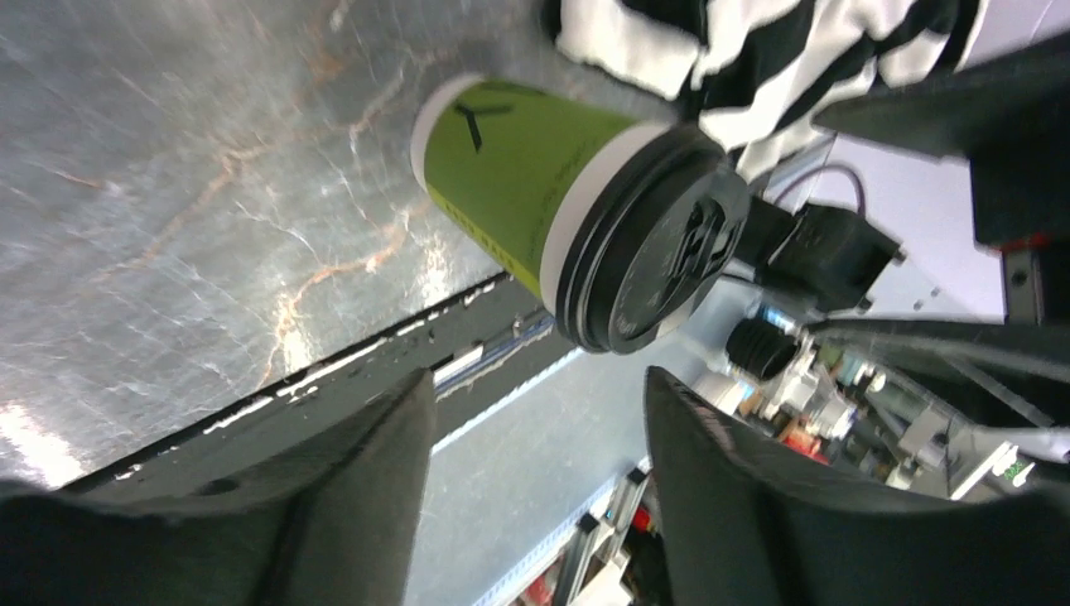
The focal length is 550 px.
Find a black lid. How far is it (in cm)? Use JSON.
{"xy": [663, 224], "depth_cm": 17.2}
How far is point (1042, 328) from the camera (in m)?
0.156
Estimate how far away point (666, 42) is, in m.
0.297
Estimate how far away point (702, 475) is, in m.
0.095
